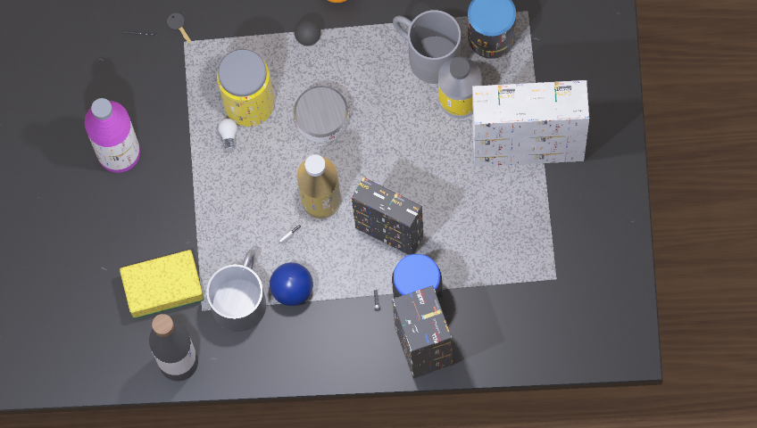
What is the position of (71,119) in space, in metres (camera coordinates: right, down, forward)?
(-0.480, -0.147, 4.345)

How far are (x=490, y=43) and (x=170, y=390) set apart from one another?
28.55 inches

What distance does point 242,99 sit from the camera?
4.205 metres

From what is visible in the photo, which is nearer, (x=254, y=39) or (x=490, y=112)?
(x=490, y=112)

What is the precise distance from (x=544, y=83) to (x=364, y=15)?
1.294 feet

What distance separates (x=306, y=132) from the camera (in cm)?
429.1

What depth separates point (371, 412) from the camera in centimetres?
480.8

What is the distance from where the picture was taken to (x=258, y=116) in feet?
14.078

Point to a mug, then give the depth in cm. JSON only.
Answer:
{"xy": [237, 295], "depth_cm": 424.9}

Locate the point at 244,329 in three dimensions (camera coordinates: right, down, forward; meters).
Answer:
(-0.205, 0.176, 4.228)

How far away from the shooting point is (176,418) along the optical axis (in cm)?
481.5

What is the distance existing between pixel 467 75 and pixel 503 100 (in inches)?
4.38

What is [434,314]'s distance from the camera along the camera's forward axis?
13.317ft

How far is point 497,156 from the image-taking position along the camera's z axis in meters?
4.256

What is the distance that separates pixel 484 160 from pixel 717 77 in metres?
0.841

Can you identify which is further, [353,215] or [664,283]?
[664,283]

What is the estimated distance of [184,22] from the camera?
4.383 meters

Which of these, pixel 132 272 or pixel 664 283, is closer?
pixel 132 272
